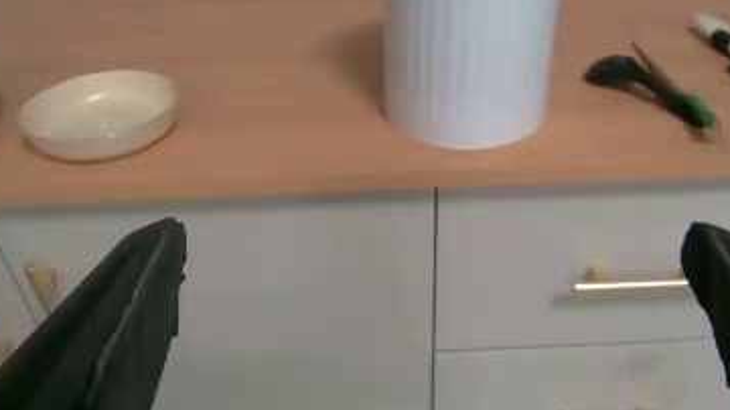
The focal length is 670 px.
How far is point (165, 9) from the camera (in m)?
0.82
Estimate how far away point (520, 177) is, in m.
0.52
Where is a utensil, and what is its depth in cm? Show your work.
Location: (100, 116)
Opposite edges: (21, 127), (178, 105)
Size in the image = sqrt((178 - 21)^2 + (127 - 105)^2) = 159 px
Physical size: about 12.7 cm
Distance = focal length * physical size / size in the image = 670 * 12.7 / 159 = 53.5 cm
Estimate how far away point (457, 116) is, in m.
0.51
